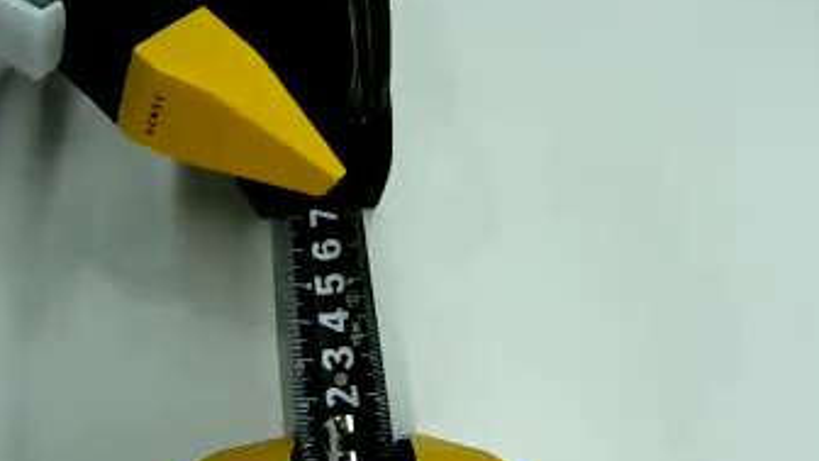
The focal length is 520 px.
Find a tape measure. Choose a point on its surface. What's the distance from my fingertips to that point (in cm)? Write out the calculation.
Where the fingertips would meet: pixel (364, 418), depth ≈ 12.5 cm
Tape measure: pixel (332, 359), depth ≈ 11.3 cm
Forward = object depth - fingertip depth = 11.3 - 12.5 = -1.2 cm
Right of the fingertips ≈ -0.8 cm
Down from the fingertips ≈ -2.1 cm
Straight-line distance = √(forward² + right² + down²) = √((-1.2)² + (-0.8)² + (-2.1)²) = 2.5 cm
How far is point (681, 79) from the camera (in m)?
0.183
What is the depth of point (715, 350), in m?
0.131
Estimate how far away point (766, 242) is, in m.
0.148
